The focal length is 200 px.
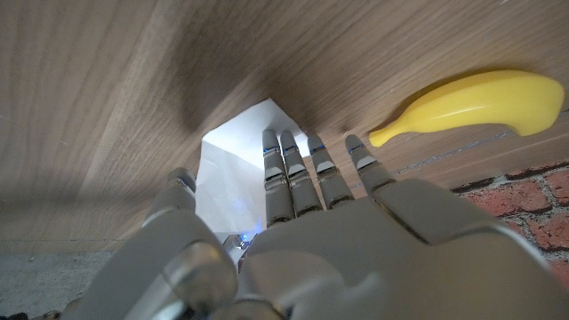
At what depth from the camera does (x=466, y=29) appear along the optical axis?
0.10m

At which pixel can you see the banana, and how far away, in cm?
(470, 100), 12.6 cm

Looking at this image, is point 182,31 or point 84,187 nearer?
point 182,31

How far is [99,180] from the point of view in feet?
0.61

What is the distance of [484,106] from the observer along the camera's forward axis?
0.419 feet

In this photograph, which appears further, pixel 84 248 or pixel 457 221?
pixel 84 248

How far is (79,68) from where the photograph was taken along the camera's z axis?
0.317ft

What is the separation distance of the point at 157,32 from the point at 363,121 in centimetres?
14.0

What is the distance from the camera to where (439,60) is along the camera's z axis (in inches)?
4.56

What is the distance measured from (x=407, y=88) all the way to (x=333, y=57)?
6.1 cm

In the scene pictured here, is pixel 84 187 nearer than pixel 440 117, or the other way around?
pixel 440 117

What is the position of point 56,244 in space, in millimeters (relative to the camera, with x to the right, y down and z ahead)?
(-400, 131, 354)

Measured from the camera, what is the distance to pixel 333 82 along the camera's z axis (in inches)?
4.78

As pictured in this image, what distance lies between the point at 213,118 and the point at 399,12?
116 millimetres

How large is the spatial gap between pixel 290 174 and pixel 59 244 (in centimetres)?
49.0

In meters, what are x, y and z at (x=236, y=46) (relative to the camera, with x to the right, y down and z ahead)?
(-0.021, -0.053, 0.097)

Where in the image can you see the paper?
(233, 164)

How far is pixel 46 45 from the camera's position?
87 mm

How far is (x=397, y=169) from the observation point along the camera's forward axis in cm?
24.3
